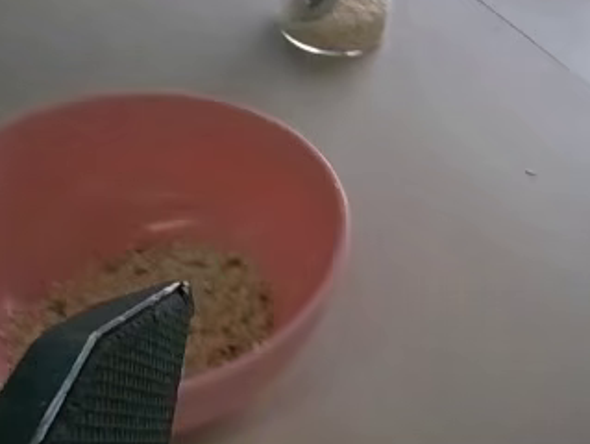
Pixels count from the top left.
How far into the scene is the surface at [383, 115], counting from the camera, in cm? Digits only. 37.9
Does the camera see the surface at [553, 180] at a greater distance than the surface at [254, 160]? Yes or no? Yes.
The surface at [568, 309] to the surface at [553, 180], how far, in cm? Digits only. 8.4
